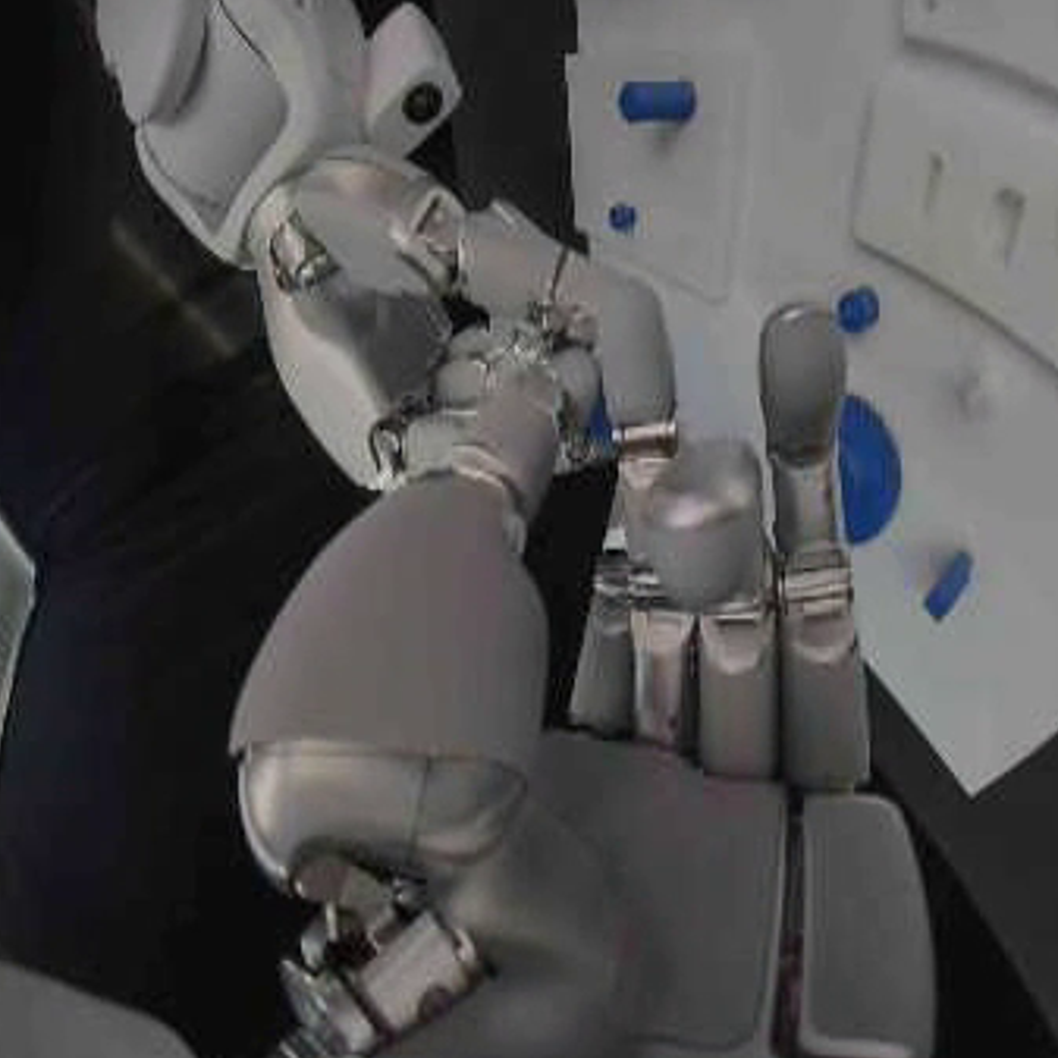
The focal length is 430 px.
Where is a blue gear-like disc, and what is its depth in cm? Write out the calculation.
Pixel: (868, 478)
Endpoints: (869, 403), (869, 541)
Size in pixels = 541 − 403 = 138 px
Actual size ≈ 4.7 cm
Depth = focal length × actual size / size in pixels = 430 × 4.7 / 138 = 14.6 cm
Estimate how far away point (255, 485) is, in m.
0.987
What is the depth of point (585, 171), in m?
0.236
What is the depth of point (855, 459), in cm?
15.2
